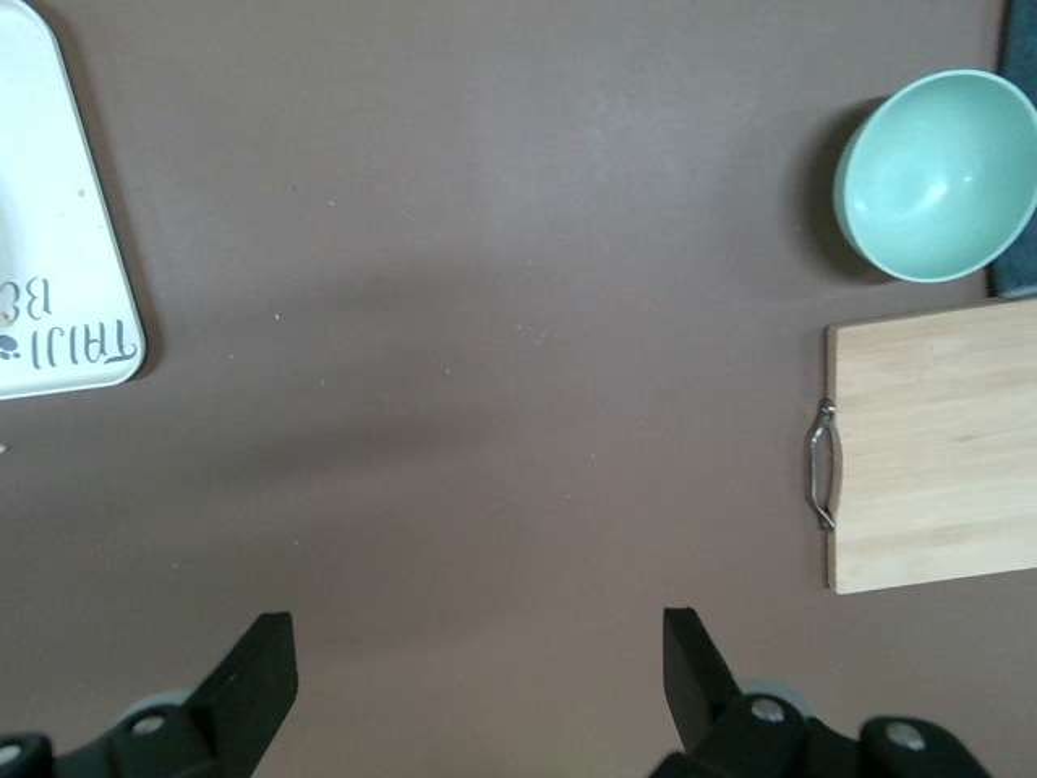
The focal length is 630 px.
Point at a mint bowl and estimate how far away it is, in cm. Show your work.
Position in the image: (935, 175)
Edges: (934, 73), (934, 282)
Apparent span = 282 - 73 = 209 px
Real span ≈ 13.5 cm
Depth = focal length · real span / apparent span = 630 · 13.5 / 209 = 40.7 cm
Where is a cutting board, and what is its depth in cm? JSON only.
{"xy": [938, 453], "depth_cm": 51.0}
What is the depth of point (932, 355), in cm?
48.8
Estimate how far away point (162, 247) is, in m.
0.460
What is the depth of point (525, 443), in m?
0.508
